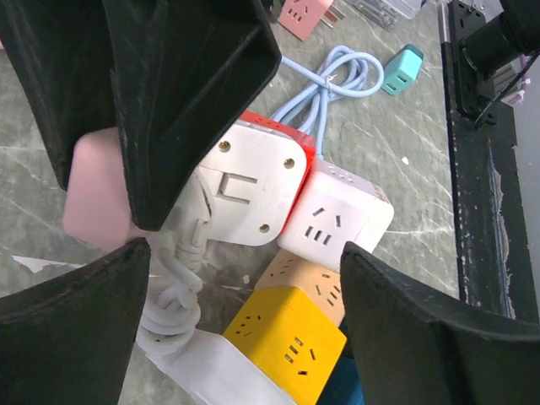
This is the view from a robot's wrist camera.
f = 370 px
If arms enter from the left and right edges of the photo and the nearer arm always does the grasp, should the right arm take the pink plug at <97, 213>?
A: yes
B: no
B
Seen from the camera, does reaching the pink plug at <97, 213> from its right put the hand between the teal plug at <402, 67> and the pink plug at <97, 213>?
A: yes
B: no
A
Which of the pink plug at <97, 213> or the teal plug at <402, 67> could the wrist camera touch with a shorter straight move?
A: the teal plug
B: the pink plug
B
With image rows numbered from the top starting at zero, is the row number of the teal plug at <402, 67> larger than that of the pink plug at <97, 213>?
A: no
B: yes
A
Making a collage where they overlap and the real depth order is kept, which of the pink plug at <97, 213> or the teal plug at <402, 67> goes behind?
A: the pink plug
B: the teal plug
B
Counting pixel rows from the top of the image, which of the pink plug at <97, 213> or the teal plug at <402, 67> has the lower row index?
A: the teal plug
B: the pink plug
A
